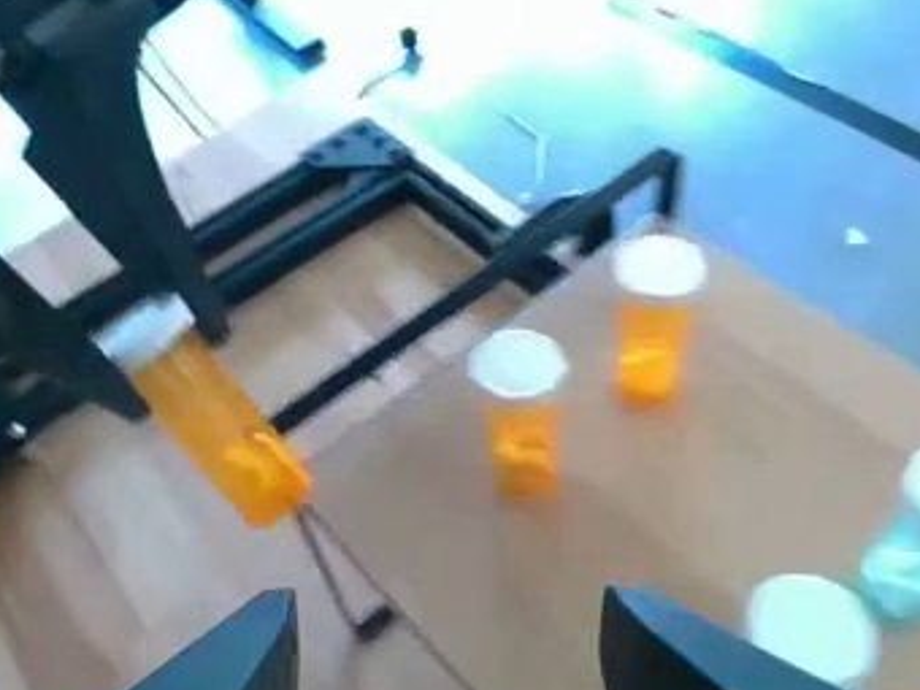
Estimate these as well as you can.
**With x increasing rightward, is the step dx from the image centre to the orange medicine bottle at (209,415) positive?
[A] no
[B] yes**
[A]

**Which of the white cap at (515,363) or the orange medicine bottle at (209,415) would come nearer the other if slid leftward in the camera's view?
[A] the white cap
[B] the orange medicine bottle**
[A]

